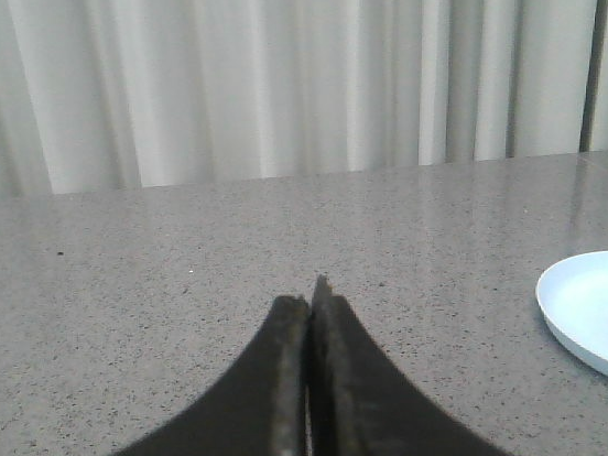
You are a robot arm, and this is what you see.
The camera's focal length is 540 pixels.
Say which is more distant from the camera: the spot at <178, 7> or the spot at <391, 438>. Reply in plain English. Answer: The spot at <178, 7> is the farther one.
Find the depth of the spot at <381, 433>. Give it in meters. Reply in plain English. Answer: That's 0.069 m.
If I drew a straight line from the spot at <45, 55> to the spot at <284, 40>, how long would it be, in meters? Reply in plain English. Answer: They're about 0.319 m apart.
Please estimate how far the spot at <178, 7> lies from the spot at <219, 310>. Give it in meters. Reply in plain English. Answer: About 0.449 m apart.
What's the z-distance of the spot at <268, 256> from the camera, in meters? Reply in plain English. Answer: About 0.564 m from the camera.
